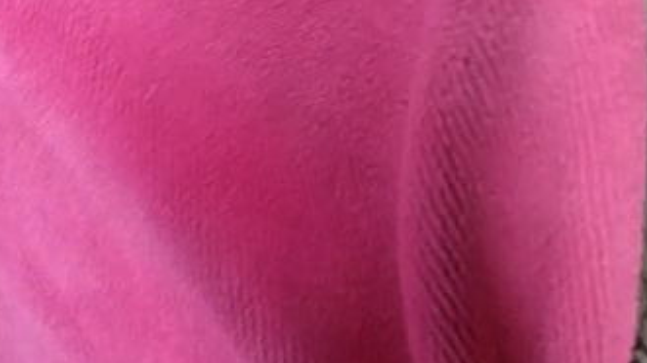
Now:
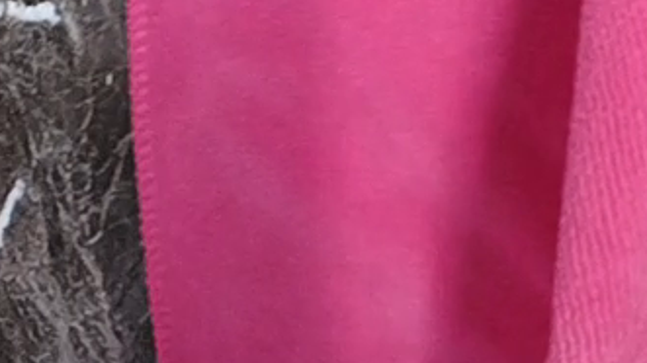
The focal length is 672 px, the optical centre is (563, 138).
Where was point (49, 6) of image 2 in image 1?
out of view
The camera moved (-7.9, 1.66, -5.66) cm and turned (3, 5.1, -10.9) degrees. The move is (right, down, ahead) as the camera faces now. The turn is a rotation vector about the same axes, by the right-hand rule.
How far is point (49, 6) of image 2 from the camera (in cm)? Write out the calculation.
In image 1: out of view, so can't triangulate
Depth by eye ≈ 15.5 cm
